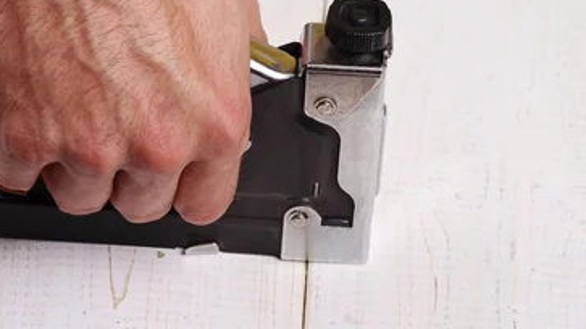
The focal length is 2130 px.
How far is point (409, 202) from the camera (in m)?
0.814
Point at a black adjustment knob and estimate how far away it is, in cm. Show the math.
Pixel: (359, 24)
Edge pixels: (326, 18), (389, 31)
Apparent span = sqrt((389 - 326)**2 + (31 - 18)**2) = 64 px
Actual span ~ 2.2 cm
Distance from the camera = focal length * actual span / apparent span = 2130 * 2.2 / 64 = 73.2 cm
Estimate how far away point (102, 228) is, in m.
0.786
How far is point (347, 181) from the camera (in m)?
0.769
